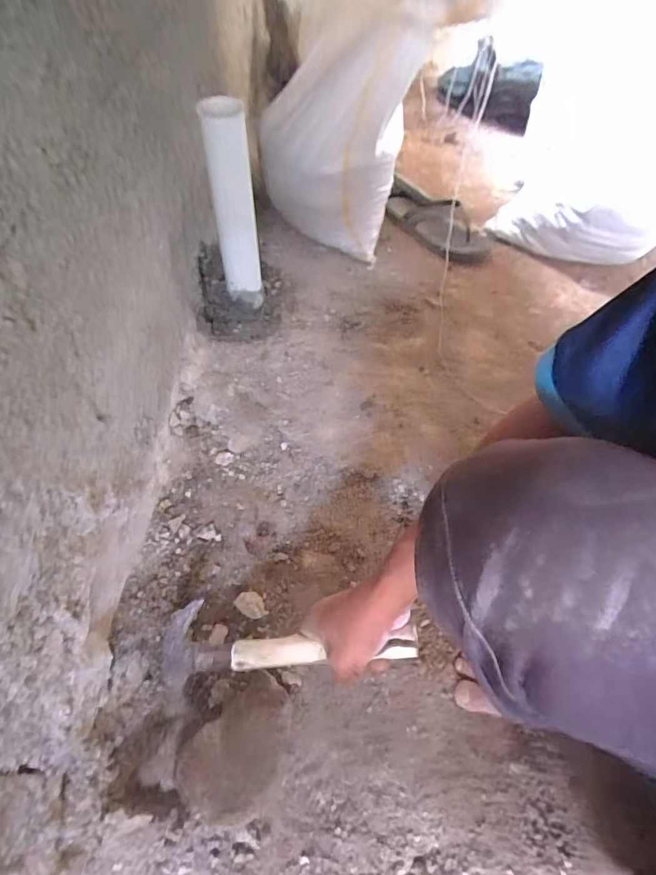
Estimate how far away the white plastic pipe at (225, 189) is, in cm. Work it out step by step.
Edges: (218, 95), (254, 307)
True size ≈ 31.5 cm
Apparent size = sqrt((254 - 218)^2 + (307 - 95)^2) = 215 px
Focal length ≈ 470 px
Distance from the camera = focal length * true size / apparent size = 470 * 31.5 / 215 = 68.9 cm
